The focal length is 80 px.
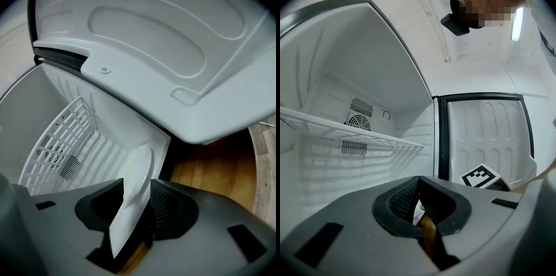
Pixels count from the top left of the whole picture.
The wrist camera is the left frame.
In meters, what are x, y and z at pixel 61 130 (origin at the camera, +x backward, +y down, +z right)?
(-0.145, -0.017, -0.177)

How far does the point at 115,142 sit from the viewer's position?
1.012 feet

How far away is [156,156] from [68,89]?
260 mm

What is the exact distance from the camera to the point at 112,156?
30.5 cm

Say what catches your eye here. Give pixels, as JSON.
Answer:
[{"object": "open fridge", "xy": [18, 116]}, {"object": "thin white plate", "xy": [137, 162]}, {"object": "floor", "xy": [215, 172]}]

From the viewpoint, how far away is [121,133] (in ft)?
0.73

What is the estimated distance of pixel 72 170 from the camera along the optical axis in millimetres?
239

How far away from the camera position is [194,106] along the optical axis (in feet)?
0.27

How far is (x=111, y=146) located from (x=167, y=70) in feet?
0.97

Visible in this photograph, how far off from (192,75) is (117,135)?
8.71 inches

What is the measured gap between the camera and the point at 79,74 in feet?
0.35

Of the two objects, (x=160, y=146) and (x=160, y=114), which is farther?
(x=160, y=146)

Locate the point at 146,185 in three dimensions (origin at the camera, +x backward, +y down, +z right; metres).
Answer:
(-0.122, 0.077, 0.014)

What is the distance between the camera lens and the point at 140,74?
0.07m

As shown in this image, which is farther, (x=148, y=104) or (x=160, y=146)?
(x=160, y=146)

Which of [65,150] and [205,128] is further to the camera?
[65,150]

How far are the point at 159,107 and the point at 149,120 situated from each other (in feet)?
0.26

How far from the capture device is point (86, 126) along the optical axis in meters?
0.26
